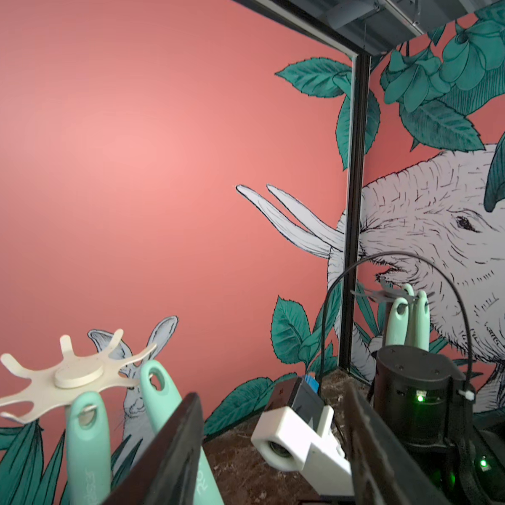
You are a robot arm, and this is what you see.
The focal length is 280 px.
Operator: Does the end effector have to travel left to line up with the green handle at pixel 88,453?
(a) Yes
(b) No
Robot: (a) Yes
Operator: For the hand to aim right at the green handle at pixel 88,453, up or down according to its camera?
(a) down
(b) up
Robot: (a) down
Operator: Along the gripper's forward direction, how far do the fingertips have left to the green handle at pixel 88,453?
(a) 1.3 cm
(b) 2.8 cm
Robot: (b) 2.8 cm
